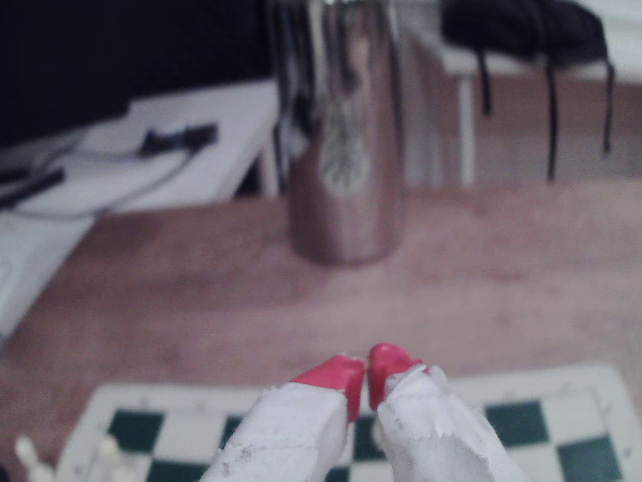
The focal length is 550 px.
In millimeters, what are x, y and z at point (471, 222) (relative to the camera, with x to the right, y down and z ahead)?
(140, -18, 502)

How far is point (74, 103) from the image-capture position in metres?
0.545

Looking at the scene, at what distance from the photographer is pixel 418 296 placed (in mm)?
403

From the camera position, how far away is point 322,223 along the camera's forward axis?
1.455 feet

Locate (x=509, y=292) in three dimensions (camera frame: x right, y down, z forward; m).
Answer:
(0.142, 0.038, 0.394)

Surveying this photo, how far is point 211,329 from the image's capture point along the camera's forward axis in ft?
1.274

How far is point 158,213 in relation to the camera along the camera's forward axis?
58.6 cm

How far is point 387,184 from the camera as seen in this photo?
438mm

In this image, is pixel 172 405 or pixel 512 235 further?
pixel 512 235

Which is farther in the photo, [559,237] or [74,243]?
[74,243]

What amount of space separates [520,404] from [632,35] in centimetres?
125.1

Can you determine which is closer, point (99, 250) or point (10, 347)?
point (10, 347)

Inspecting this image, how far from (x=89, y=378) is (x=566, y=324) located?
0.336m

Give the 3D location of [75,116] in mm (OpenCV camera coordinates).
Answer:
(-276, -142, 551)

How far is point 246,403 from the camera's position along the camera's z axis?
12.46 inches

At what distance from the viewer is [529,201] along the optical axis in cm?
53.3

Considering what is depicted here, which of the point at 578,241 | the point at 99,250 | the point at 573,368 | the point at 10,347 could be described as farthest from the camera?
the point at 99,250

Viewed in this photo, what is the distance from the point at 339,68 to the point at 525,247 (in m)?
0.220

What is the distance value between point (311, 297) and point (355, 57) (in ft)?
0.593

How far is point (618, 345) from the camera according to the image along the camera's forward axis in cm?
32.0

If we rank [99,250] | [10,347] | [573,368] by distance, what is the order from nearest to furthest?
1. [573,368]
2. [10,347]
3. [99,250]

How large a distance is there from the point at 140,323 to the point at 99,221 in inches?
9.16

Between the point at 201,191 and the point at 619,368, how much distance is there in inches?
18.51
